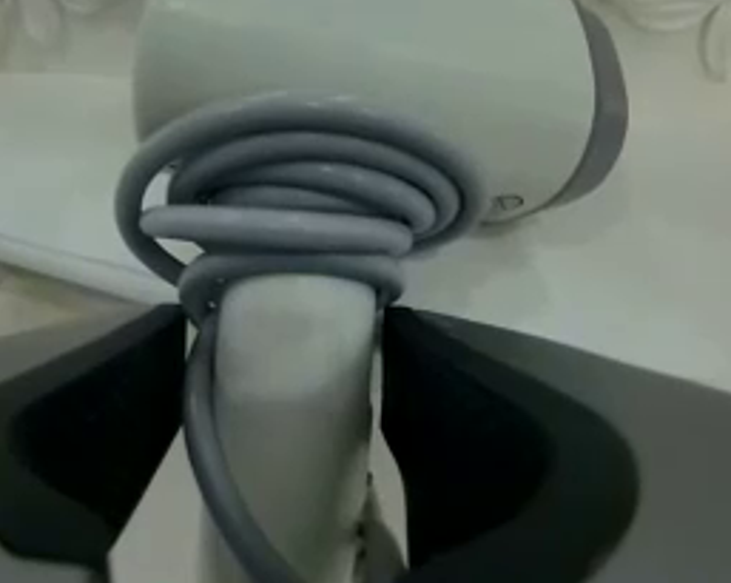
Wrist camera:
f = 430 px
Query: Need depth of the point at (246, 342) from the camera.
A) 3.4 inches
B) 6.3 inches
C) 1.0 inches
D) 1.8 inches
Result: A
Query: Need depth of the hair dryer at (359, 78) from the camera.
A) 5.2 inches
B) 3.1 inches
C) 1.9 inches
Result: B
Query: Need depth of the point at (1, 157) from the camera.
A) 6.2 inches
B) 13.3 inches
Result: A
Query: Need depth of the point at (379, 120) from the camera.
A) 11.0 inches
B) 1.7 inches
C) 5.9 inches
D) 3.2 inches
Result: D
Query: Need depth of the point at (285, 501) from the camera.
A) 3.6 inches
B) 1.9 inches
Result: A
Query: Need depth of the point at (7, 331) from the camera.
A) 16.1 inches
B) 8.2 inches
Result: B
